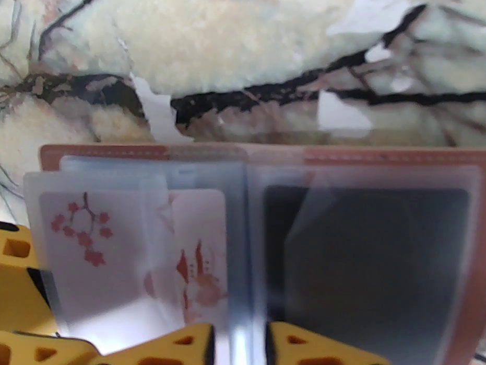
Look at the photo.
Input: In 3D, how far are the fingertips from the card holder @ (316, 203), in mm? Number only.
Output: 35
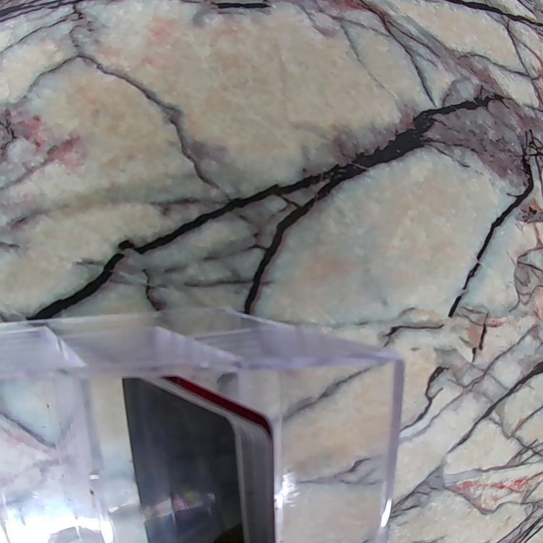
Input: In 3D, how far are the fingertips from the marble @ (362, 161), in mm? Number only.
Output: 131
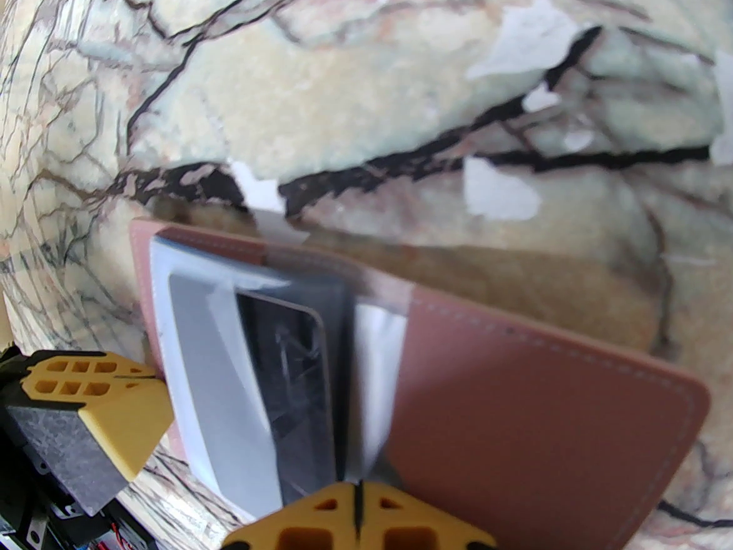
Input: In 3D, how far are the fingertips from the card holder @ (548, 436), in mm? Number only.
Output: 46
